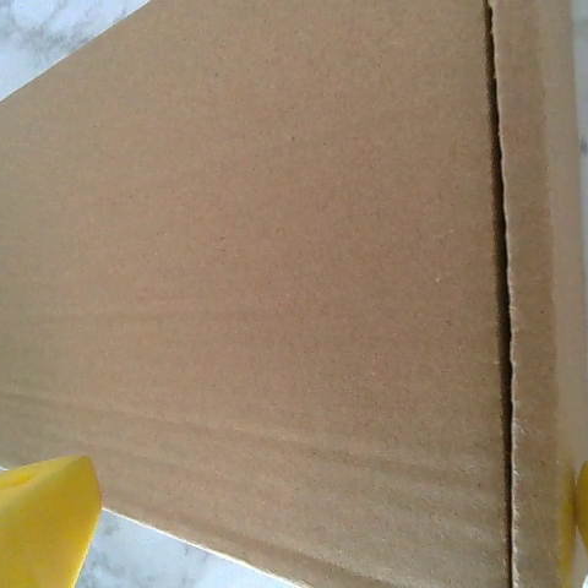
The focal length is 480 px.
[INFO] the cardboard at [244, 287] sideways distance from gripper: left 2.5cm
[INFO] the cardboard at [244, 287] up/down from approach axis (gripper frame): up 2.0cm
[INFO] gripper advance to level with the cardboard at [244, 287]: 4.9cm
